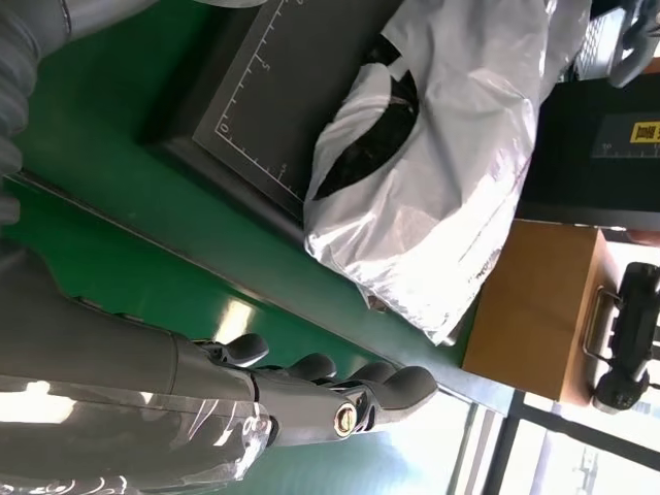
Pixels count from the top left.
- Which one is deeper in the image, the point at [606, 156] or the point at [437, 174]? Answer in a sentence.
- When the point at [437, 174] and the point at [606, 156] are compared by camera distance, the farther is the point at [606, 156].
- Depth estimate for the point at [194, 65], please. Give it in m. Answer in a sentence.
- From the viewpoint of this photo, the point at [194, 65] is 0.227 m away.
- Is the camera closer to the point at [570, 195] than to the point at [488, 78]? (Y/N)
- N
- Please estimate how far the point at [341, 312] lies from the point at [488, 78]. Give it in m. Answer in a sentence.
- The estimated distance from the point at [488, 78] to the point at [341, 312] is 0.204 m.
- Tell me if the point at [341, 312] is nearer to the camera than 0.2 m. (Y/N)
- N
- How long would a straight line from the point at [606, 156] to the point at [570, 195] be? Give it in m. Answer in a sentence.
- The vector from the point at [606, 156] to the point at [570, 195] has a length of 0.047 m.
